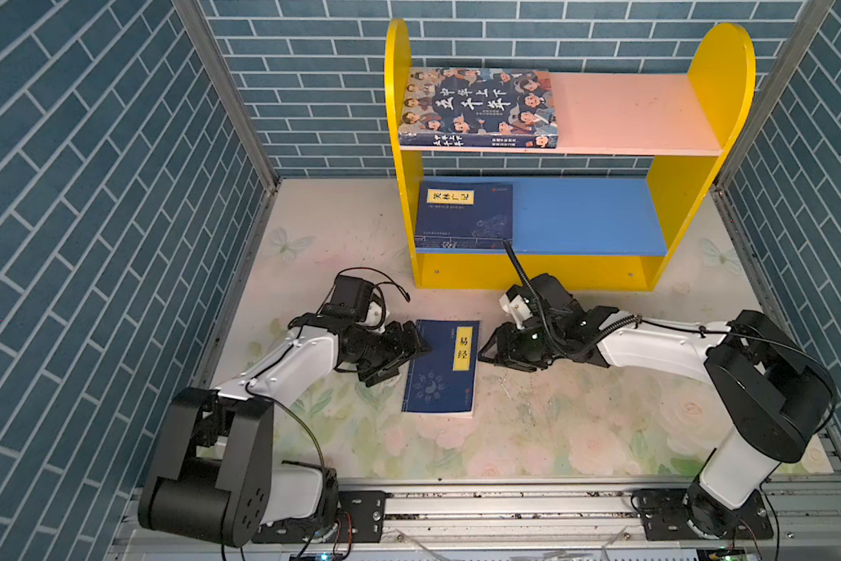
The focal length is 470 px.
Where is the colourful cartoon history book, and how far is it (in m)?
(443, 107), 0.735 m
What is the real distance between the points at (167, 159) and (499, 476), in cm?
81.9
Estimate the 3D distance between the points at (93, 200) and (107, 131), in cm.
11.3
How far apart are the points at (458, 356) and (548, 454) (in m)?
0.234
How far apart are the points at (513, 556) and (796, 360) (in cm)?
50.8
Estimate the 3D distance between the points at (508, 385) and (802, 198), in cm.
71.3
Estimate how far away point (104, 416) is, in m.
0.715
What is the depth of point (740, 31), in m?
0.685
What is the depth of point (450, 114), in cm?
72.6
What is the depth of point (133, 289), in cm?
78.2
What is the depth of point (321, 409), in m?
0.866
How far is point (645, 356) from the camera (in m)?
0.597
